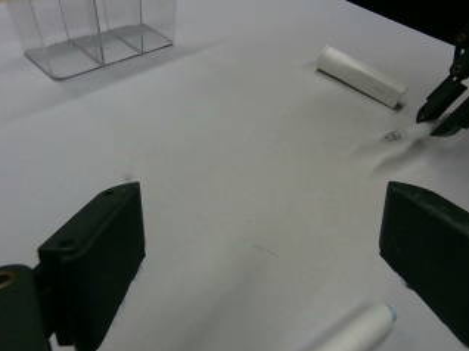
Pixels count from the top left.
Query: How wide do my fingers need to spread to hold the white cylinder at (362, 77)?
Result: approximately 2 centimeters
